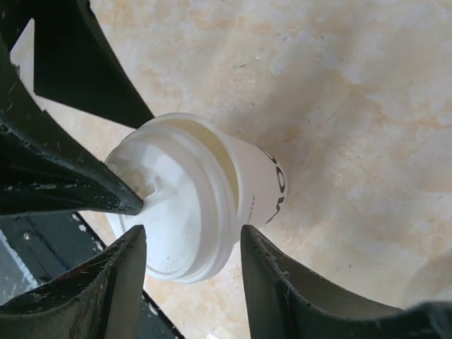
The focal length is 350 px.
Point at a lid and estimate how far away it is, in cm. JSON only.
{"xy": [158, 169], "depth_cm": 17.7}
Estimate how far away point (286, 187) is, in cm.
26.6
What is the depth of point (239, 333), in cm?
29.4
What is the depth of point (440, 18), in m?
0.213
